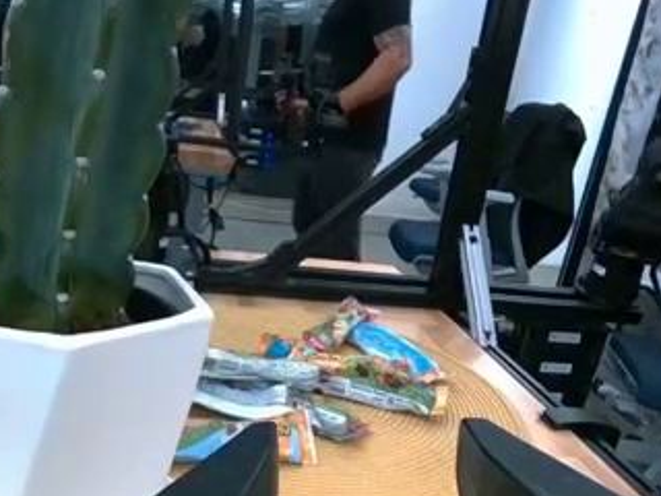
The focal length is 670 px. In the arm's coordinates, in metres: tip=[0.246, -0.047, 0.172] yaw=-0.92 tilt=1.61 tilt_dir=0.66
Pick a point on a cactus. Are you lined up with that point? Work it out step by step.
Cactus: at (98, 9)
Where the gripper would land if lowered straight down: below the picture
Gap right in the picture: about -0.102 m
Gap up in the picture: about 0.167 m
Picture right, in the arm's axes = (cos(yaw), sin(yaw)) = (cos(-0.92), sin(-0.92)) = (0.606, -0.796)
Picture up, in the arm's axes = (-sin(yaw), cos(yaw)) = (0.796, 0.606)
Move = gap right * picture right + gap up * picture up = -0.102 * (0.606, -0.796) + 0.167 * (0.796, 0.606) = (0.071, 0.182) m
New position = tip + move = (0.246, -0.047) + (0.071, 0.182) = (0.317, 0.135) m
Length of the move = sqrt(0.071^2 + 0.182^2) = 0.195 m
Lined up (within 0.02 m)? 0.195 >= 0.02, so no
